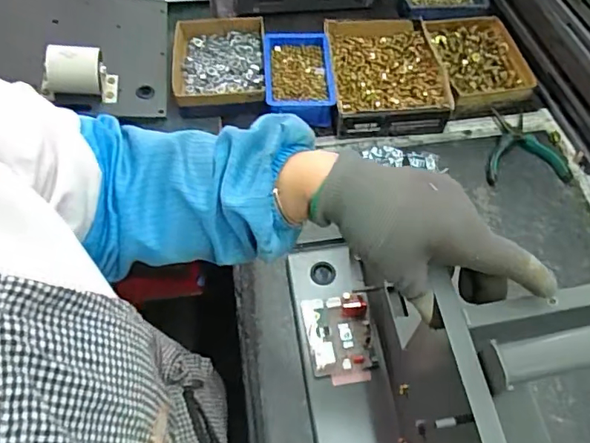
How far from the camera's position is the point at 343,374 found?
564mm

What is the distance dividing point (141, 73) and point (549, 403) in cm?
70.6

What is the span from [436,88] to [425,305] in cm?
49.5

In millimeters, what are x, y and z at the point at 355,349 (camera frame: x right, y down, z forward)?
(67, 139, 573)

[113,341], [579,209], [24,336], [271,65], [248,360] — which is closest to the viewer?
[24,336]

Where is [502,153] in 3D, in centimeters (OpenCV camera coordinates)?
(30.2, -9.9, 73.5)

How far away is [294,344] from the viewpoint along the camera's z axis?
603 millimetres

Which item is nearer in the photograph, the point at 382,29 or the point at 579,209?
the point at 579,209

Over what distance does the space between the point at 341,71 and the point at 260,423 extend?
1.698 feet

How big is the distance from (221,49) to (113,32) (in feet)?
0.557

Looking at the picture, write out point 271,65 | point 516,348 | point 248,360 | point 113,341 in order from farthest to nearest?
point 271,65 → point 248,360 → point 516,348 → point 113,341

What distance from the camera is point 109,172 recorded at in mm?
377

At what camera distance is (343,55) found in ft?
2.683

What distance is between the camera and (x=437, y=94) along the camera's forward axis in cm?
76.0

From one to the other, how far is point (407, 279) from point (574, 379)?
0.375m

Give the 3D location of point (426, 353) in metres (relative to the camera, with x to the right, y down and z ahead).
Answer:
(0.145, 0.145, 0.574)

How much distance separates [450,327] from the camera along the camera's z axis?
0.351m

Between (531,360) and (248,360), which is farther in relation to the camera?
(248,360)

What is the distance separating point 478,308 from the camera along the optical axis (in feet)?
1.168

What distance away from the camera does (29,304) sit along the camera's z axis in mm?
245

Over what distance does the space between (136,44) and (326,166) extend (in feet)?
1.931

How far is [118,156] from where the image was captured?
0.382 m

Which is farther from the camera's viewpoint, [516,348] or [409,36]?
[409,36]
